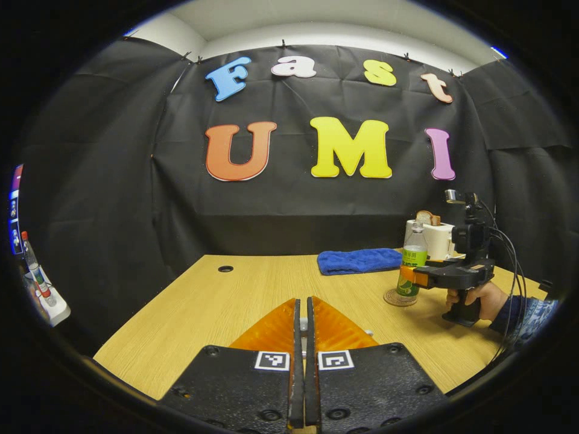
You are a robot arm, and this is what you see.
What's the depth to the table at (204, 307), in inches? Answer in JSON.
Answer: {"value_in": 13.6}
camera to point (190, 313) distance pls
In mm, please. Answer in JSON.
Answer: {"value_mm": 315}
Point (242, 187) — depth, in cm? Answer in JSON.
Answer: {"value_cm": 68.4}
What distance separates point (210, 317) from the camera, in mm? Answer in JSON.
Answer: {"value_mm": 312}
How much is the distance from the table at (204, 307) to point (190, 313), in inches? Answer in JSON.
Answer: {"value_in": 1.5}
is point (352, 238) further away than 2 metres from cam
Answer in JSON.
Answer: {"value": false}
